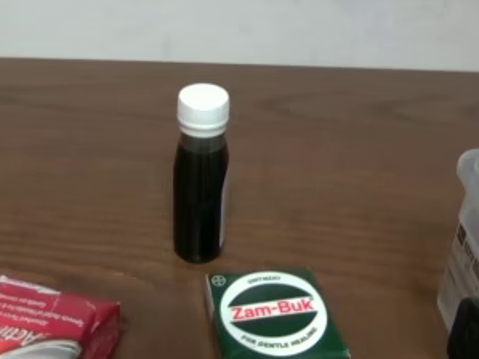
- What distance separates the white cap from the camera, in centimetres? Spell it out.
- twenty-nine centimetres
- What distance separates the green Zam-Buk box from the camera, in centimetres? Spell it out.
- twenty-six centimetres
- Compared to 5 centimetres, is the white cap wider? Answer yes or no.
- no
